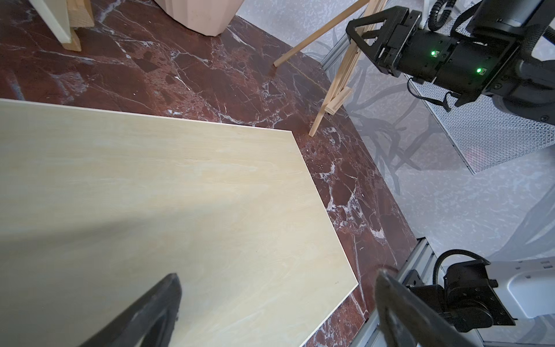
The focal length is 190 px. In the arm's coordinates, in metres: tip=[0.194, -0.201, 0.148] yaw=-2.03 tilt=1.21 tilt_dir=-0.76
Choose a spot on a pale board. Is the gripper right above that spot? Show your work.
Pale board: at (133, 198)
Where the gripper would land: (188, 303)
Gap right in the image ≈ -0.073 m
Gap up in the image ≈ 0.080 m
Image right, in the arm's axes = (cos(yaw), sin(yaw)) = (cos(-2.03), sin(-2.03)) = (-0.443, -0.896)
Image up, in the arm's axes = (-sin(yaw), cos(yaw)) = (0.896, -0.443)
Move = gap right · image right + gap up · image up = -0.073 · (-0.443, -0.896) + 0.080 · (0.896, -0.443) = (0.104, 0.030) m
Target = tip + move = (0.194, -0.201) + (0.104, 0.030) = (0.298, -0.171) m
Length of the move = √(0.104² + 0.030²) = 0.108 m
Lined up (within 0.02 m)? 0.108 ≥ 0.02, so no
